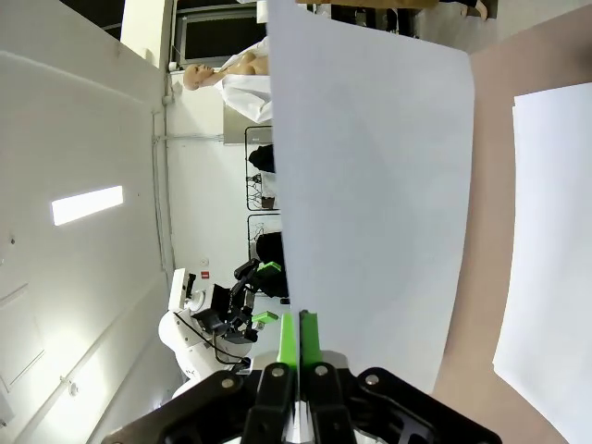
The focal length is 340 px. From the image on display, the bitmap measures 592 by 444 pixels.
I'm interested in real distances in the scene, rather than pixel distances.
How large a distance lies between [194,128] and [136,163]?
39.72 inches

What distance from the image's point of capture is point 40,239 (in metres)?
1.793

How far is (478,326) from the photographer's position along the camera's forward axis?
0.365 meters

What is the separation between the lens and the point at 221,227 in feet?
14.076

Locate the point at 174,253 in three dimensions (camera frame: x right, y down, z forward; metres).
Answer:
(-1.736, 0.306, 4.390)

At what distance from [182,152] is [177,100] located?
697 mm

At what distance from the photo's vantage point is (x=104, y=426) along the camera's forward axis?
2.274m

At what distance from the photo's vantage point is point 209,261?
14.449ft

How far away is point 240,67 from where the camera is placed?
1.884 metres

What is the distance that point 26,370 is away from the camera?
148.1 cm

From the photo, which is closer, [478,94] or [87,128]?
[478,94]

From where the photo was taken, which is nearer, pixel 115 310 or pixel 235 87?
pixel 235 87

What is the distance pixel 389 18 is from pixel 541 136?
243.8 centimetres

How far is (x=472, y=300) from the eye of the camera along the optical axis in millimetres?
383

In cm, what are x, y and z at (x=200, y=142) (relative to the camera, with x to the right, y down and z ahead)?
(-128.1, -113.5, 405.6)

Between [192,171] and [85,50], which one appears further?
[192,171]

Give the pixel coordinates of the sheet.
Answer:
(370, 185)

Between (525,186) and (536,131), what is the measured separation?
0.056 metres
